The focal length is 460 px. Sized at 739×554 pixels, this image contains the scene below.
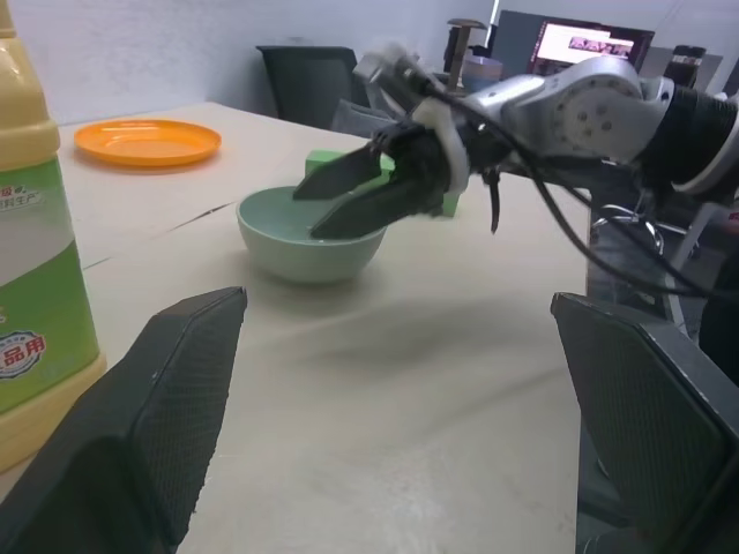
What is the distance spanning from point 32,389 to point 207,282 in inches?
6.67

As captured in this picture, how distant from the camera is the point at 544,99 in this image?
11.73 inches

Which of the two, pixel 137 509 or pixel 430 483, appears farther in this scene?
pixel 430 483

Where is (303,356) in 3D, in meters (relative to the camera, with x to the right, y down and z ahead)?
(-0.046, 0.054, 0.315)

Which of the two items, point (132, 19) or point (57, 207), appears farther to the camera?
point (132, 19)

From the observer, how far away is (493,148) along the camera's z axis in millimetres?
306

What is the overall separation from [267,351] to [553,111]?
25.2 cm

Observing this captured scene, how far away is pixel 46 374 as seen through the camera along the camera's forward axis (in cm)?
21.5

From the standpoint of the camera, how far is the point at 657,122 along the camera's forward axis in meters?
0.291

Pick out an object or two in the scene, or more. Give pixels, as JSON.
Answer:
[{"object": "bowl", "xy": [307, 241]}]

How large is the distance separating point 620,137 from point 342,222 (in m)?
0.195

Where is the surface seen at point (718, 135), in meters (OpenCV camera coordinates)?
(0.223, -0.092, 0.287)

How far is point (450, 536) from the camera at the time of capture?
0.733 ft

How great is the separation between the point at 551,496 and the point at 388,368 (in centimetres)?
12.6

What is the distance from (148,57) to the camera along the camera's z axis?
0.773 metres

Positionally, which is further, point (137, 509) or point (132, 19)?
point (132, 19)

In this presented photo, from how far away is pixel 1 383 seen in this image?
0.201 metres

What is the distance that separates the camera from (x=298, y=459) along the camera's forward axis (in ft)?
0.819
